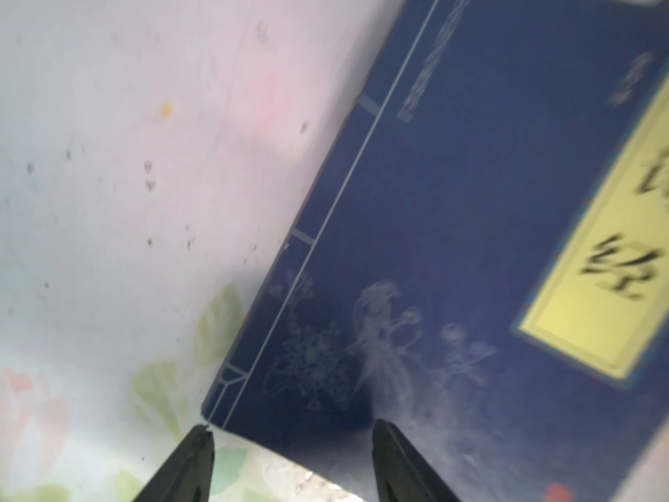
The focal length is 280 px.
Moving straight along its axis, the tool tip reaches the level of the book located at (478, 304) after 2.1 cm.
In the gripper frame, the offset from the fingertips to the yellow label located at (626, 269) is 11.2 cm to the right, 4.6 cm up and 2.2 cm forward.
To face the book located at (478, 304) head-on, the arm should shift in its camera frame up.
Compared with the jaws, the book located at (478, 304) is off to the right.
